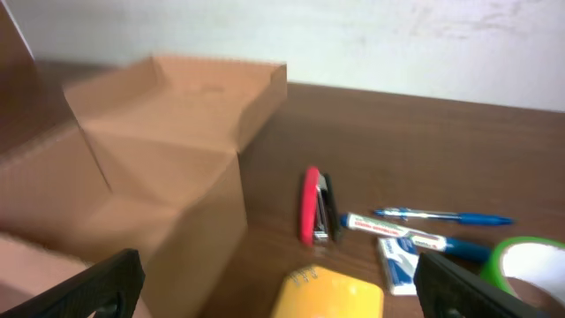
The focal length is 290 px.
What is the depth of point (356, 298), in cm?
23.4
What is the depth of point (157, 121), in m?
0.309
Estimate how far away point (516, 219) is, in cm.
31.1
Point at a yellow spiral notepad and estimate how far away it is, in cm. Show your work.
Position in the image: (324, 294)
Endpoints: (282, 291), (381, 291)
Span in the image = 381 - 282 = 99 px
Physical span: about 8.4 cm
Depth = focal length * physical span / span in the image = 290 * 8.4 / 99 = 24.6 cm
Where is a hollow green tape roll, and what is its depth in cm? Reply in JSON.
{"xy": [526, 259], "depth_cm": 23.9}
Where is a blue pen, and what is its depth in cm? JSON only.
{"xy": [471, 219], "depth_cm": 30.1}
